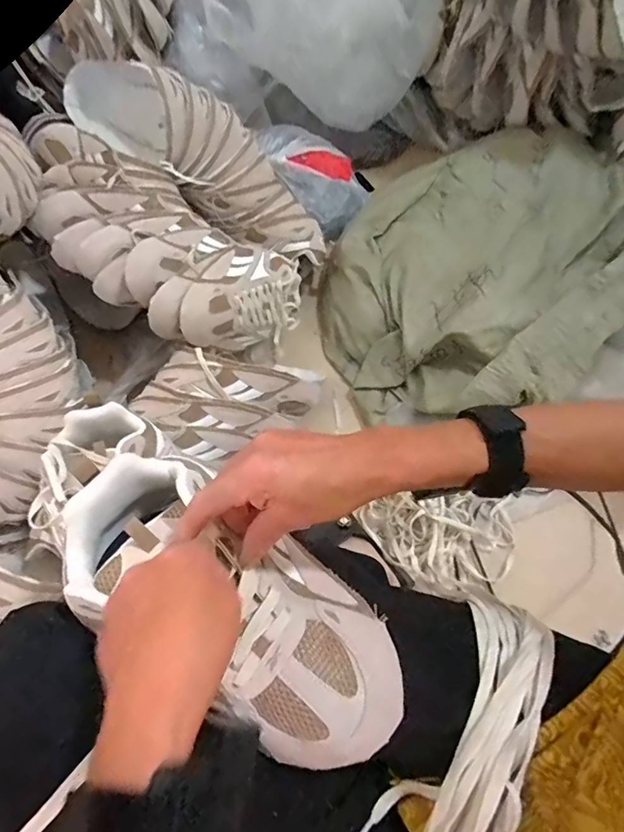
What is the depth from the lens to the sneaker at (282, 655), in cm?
30.4
